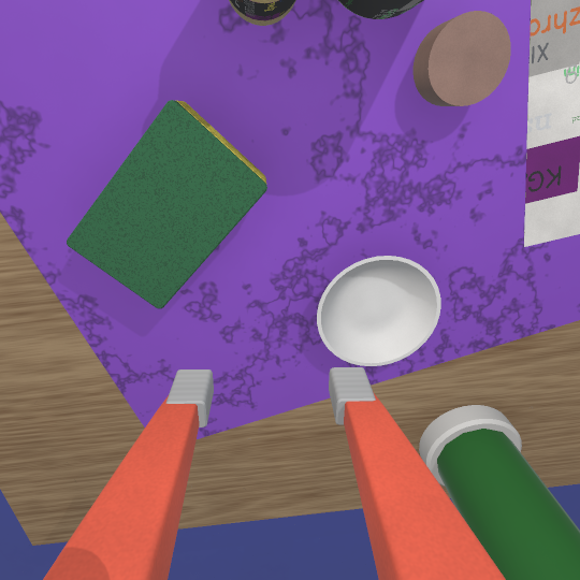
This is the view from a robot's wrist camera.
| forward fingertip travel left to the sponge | 139 mm. |
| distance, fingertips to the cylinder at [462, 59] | 218 mm. |
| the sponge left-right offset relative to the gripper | Left 62 mm. |
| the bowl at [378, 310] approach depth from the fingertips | 177 mm. |
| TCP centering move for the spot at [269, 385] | Left 2 mm, then down 139 mm. |
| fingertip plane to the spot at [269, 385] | 180 mm. |
